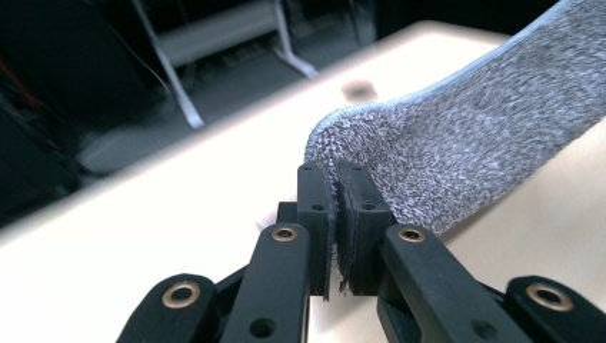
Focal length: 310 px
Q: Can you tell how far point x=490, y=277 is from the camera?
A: Roughly 22.3 cm from the viewpoint.
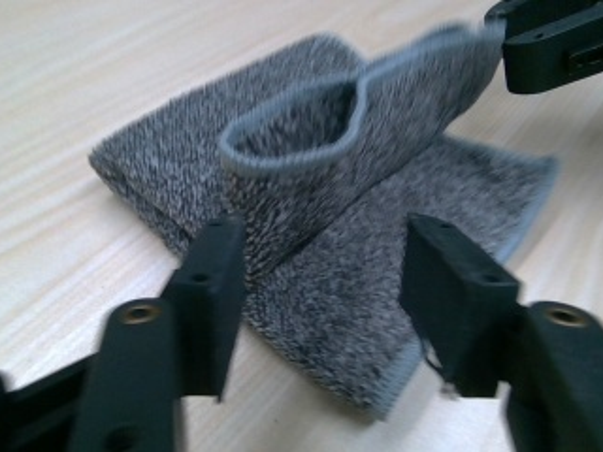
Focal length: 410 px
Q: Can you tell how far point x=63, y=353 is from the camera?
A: Roughly 13.5 cm from the viewpoint.
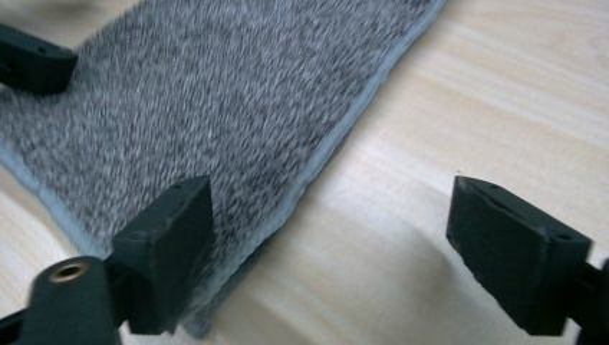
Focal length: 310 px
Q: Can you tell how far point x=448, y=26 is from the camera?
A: Roughly 17.1 cm from the viewpoint.
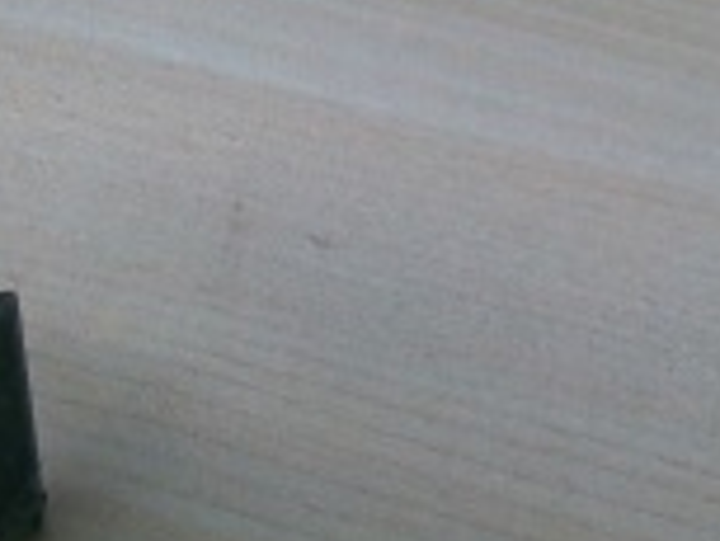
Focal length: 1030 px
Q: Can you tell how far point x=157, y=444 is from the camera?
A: Roughly 10.3 cm from the viewpoint.
